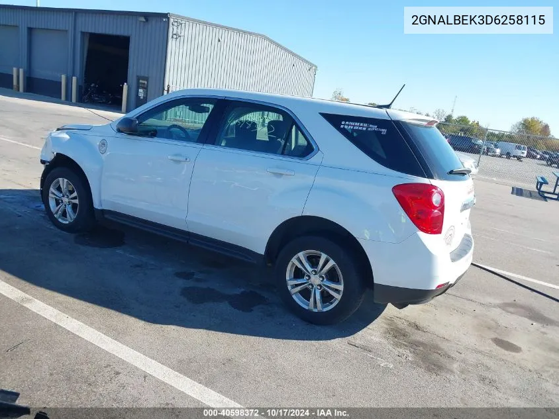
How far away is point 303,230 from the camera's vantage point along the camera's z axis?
13.6 ft

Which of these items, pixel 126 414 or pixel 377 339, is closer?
pixel 126 414

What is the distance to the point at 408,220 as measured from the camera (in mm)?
3577

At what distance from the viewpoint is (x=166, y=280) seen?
462cm

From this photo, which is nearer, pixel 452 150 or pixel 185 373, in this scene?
pixel 185 373

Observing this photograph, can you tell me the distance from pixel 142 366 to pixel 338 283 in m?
1.68

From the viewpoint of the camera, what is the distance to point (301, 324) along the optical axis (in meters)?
4.11

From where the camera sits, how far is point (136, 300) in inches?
163

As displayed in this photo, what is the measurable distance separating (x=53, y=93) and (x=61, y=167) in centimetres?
2982

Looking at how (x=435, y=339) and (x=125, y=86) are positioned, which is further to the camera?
(x=125, y=86)

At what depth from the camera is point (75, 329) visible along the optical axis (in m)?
3.54

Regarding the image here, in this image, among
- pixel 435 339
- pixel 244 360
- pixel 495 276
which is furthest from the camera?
pixel 495 276

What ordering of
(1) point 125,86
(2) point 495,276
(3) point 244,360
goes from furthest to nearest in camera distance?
(1) point 125,86 → (2) point 495,276 → (3) point 244,360

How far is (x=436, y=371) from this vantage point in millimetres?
3606

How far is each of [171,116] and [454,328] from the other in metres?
3.51

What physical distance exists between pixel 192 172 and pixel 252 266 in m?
1.41

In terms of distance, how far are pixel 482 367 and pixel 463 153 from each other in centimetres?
2145

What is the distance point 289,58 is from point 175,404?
36222mm

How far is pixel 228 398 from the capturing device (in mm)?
2976

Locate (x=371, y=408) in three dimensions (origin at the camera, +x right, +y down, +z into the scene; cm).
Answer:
(60, 129, 305)

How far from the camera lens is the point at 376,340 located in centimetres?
397

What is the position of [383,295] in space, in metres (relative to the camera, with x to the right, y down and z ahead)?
(0.83, 0.69, 3.78)

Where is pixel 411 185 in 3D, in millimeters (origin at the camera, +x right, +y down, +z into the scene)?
(1005, -186, 3577)
